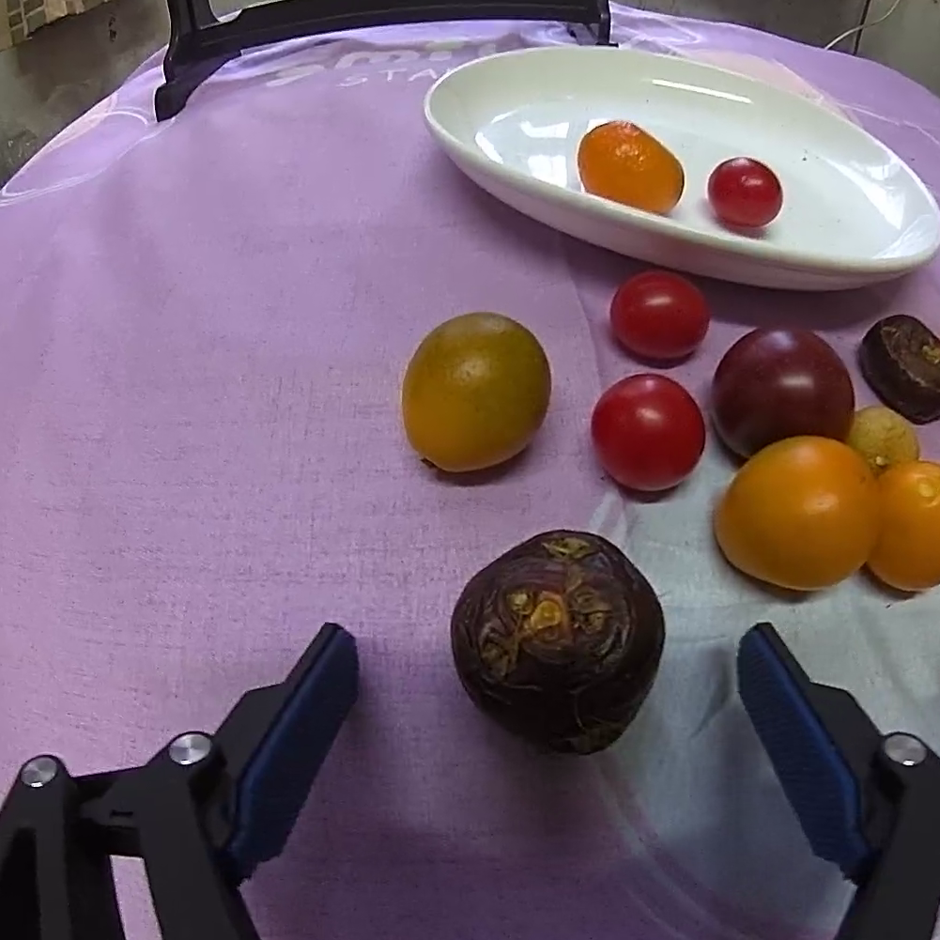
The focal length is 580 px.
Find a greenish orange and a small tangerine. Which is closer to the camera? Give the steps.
Greenish orange: at (476, 392), depth ≈ 13.2 cm
Small tangerine: at (631, 166), depth ≈ 18.9 cm
Comparison: 13.2 < 18.9
Closer to the camera: greenish orange
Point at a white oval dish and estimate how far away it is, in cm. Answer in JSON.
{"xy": [837, 266], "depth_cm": 16.2}
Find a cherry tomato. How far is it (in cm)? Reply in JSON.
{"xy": [746, 191], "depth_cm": 20.1}
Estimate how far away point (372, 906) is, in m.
0.093
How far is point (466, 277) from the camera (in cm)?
19.6
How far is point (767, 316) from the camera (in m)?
0.197
